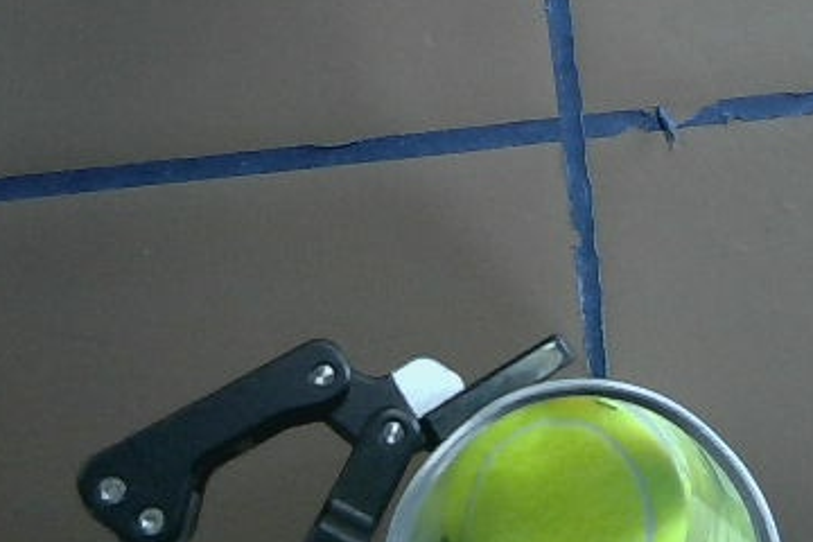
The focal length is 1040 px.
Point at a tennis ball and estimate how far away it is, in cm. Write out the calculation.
Pixel: (563, 502)
Opposite edges: (443, 521), (687, 521)
Apparent size = 687 - 443 = 244 px
True size: about 5.2 cm
Depth = focal length * true size / apparent size = 1040 * 5.2 / 244 = 22.2 cm
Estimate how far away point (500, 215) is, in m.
0.42
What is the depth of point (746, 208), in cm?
41.5
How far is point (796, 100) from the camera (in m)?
0.42
